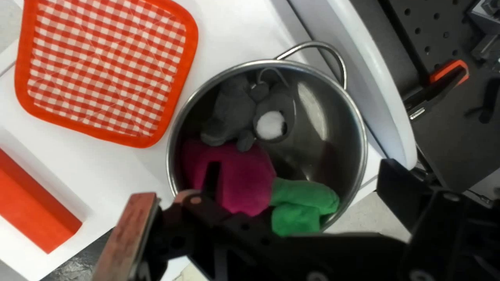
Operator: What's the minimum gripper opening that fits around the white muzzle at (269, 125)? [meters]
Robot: 0.020 m
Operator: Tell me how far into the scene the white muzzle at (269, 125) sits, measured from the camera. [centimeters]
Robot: 20.0 cm
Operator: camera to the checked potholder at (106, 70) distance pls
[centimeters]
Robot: 20.5 cm
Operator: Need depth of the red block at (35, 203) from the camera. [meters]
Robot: 0.212 m
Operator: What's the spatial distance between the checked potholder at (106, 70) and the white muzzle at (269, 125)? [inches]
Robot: 4.9 in
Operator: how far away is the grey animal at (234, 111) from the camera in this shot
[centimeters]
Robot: 19.1 cm
